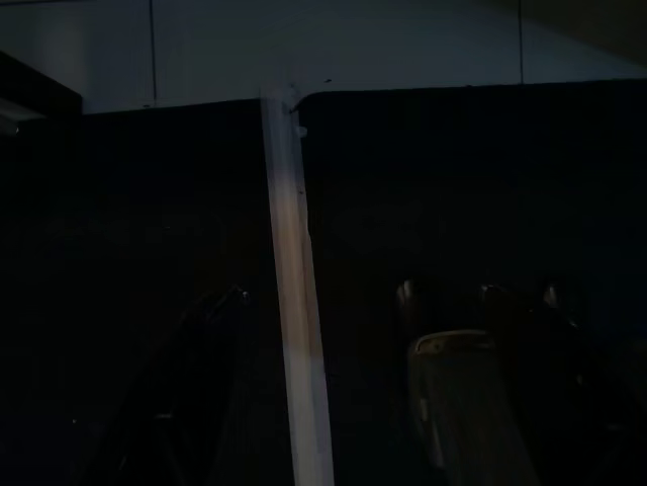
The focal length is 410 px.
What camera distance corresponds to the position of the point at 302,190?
0.645 metres

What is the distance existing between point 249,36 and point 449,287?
508 millimetres

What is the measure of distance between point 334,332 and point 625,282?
45.7 cm

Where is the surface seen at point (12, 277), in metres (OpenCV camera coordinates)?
(-0.520, 0.063, 0.664)

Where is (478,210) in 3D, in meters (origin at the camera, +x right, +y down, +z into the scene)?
(0.234, -0.046, 0.635)

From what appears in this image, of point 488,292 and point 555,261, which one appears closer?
point 488,292

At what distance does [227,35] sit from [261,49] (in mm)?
59

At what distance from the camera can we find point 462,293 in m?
0.639

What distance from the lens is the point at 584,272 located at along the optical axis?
2.070 ft

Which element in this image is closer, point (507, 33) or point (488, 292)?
point (488, 292)

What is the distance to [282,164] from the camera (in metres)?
0.644

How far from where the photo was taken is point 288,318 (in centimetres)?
65.4

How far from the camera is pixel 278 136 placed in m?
0.644

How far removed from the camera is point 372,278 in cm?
64.5

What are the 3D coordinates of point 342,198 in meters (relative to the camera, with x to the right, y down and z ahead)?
(0.022, -0.064, 0.642)

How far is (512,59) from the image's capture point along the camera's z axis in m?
0.634

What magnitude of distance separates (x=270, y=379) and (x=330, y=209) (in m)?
0.288

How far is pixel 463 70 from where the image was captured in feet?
2.083

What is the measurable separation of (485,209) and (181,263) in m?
0.488

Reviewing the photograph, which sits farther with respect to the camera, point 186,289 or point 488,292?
point 186,289

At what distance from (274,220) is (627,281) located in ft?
1.823
